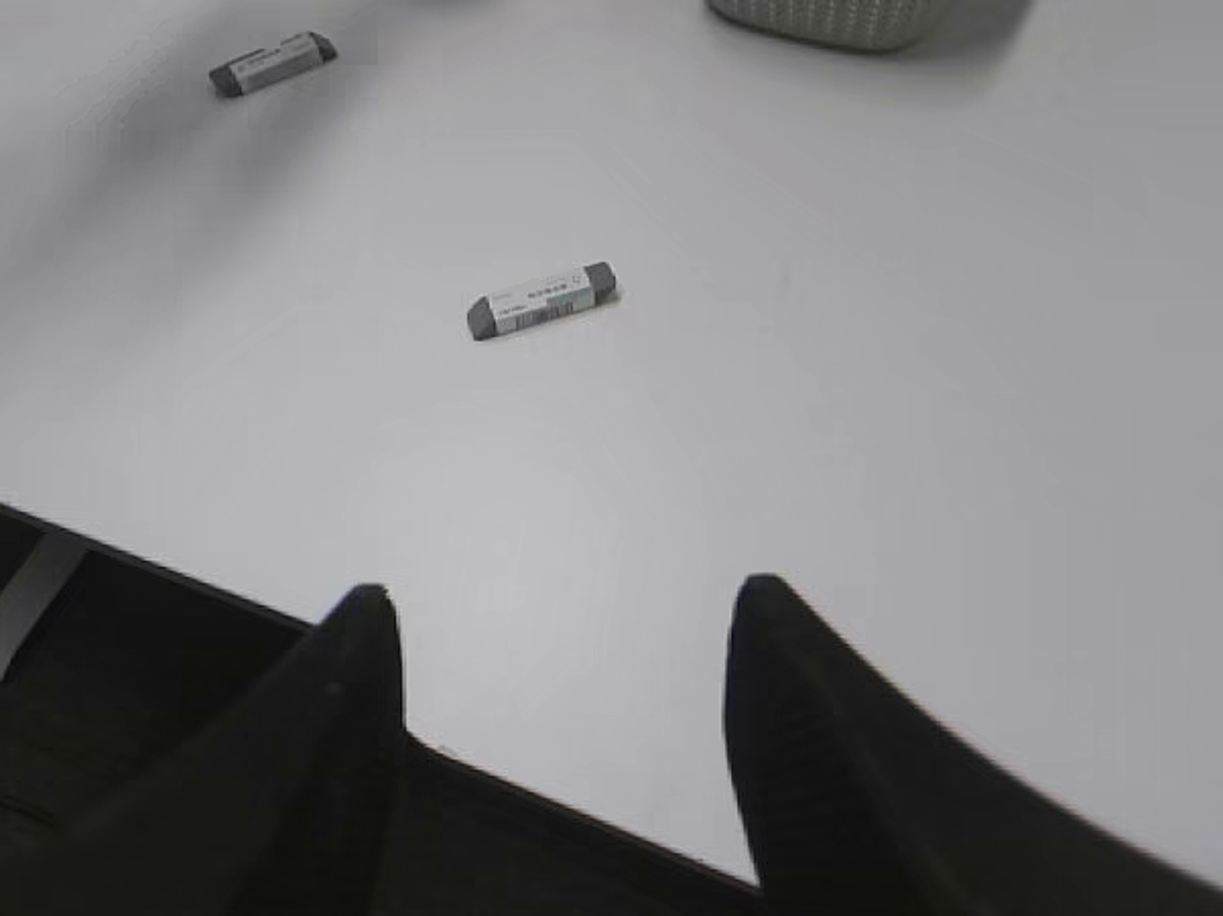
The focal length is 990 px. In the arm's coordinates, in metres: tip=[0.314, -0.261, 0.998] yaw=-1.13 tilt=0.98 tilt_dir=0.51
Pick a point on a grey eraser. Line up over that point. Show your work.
Grey eraser: at (480, 315)
Going straight down, the gripper lands at: (630, 903)
Offset right in the picture ≈ -0.052 m
Offset up in the picture ≈ 0.225 m
Picture right, in the arm's axes = (cos(yaw), sin(yaw)) = (cos(-1.13), sin(-1.13)) = (0.427, -0.904)
Picture up, in the arm's axes = (-sin(yaw), cos(yaw)) = (0.904, 0.427)
Move = offset right × picture right + offset up × picture up = -0.052 × (0.427, -0.904) + 0.225 × (0.904, 0.427) = (0.181, 0.143) m
Goal = tip + move = (0.314, -0.261) + (0.181, 0.143) = (0.495, -0.118) m
Distance to move = √(0.181² + 0.143²) = 0.231 m
Lined up before the move (within 0.02 m)? 0.231 ≥ 0.02, so no
